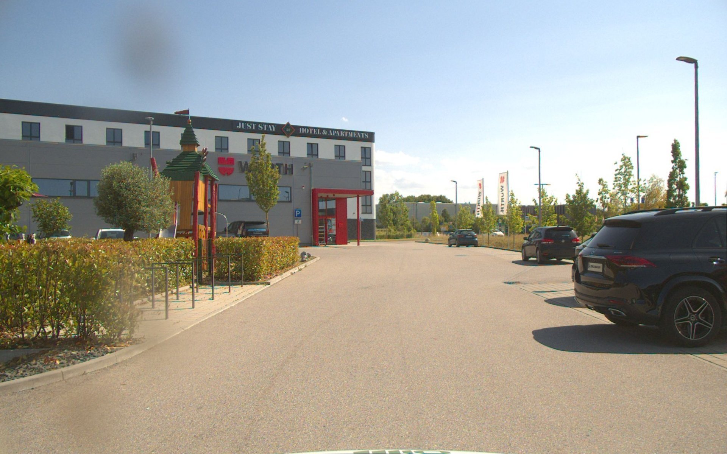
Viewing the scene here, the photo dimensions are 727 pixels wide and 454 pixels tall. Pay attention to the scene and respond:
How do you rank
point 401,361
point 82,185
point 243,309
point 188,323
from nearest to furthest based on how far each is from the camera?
point 401,361
point 188,323
point 243,309
point 82,185

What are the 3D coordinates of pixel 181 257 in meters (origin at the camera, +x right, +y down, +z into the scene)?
(-4.54, 0.78, 14.79)

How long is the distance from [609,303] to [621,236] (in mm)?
976

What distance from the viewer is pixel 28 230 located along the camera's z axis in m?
9.33

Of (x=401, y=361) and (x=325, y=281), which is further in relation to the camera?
(x=325, y=281)

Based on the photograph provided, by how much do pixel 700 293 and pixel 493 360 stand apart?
3.15 meters

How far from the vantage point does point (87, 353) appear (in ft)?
22.0

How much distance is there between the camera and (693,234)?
8198 millimetres

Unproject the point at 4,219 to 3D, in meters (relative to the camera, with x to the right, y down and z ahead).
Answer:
(-5.26, -0.06, 8.81)

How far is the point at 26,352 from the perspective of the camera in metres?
7.03

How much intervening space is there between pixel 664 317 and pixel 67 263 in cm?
755

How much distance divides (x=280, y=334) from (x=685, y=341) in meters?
5.37

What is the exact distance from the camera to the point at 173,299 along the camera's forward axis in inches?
492

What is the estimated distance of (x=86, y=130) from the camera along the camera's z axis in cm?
6750

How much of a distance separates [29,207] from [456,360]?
264 inches

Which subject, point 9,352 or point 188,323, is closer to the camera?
point 9,352

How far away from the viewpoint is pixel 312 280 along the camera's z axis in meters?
17.6

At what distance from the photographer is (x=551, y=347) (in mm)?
7676

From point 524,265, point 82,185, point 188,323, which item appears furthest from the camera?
point 82,185

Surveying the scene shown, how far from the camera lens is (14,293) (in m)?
7.35

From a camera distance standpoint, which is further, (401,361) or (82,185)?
(82,185)

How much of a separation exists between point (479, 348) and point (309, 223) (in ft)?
135

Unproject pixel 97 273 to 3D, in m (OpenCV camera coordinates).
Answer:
(-3.20, 0.56, 7.20)
